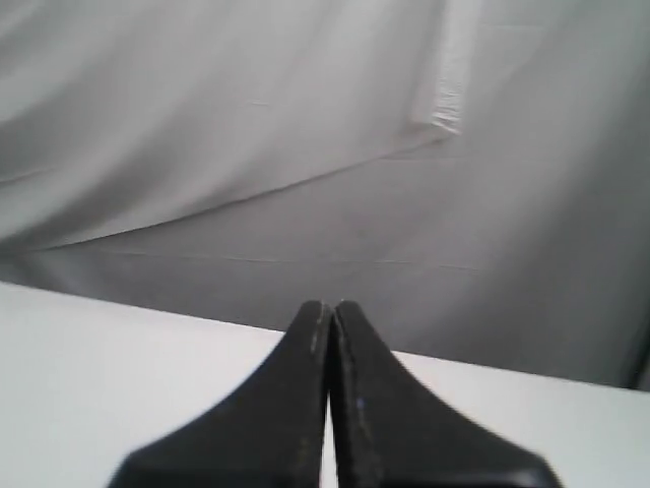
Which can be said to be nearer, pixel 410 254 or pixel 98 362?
pixel 98 362

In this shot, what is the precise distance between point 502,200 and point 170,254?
0.685 meters

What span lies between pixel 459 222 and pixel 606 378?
0.470 metres

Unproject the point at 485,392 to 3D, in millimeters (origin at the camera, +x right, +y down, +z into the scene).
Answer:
(198, 207, 618)

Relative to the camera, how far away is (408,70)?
90.0 centimetres

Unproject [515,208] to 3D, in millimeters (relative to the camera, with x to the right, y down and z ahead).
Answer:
(360, -28, 948)

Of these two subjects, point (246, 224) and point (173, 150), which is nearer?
point (173, 150)

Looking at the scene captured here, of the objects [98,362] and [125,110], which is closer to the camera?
[98,362]

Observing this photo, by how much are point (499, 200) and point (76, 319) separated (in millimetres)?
742

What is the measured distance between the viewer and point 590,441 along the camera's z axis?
55.2 centimetres

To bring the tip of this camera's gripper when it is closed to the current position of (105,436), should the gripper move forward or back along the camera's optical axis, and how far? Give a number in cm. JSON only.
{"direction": "forward", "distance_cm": 42.8}

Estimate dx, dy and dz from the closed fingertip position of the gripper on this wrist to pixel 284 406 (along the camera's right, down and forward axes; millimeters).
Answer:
(-7, -8, -50)

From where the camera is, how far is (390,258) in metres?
1.032

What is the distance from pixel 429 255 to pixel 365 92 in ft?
1.142

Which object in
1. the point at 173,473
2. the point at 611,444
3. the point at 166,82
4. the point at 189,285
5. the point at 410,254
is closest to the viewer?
the point at 173,473

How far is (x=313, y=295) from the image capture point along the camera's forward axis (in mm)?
1094

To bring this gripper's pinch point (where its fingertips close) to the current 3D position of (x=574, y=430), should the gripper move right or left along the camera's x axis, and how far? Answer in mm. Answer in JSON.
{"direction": "right", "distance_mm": 279}

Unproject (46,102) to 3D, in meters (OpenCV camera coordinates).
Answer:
(-0.494, -0.216, 0.898)

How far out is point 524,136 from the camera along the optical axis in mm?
904

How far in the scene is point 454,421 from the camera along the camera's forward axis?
66 millimetres

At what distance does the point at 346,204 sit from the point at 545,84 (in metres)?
0.415

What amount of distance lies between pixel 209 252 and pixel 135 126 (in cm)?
30.0

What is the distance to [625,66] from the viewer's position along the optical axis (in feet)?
2.774

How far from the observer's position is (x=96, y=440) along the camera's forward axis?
0.542 meters

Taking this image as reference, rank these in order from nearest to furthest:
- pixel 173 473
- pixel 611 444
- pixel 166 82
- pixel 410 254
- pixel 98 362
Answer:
pixel 173 473, pixel 611 444, pixel 98 362, pixel 166 82, pixel 410 254

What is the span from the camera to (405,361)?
0.668m

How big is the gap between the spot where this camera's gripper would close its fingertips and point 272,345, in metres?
0.590
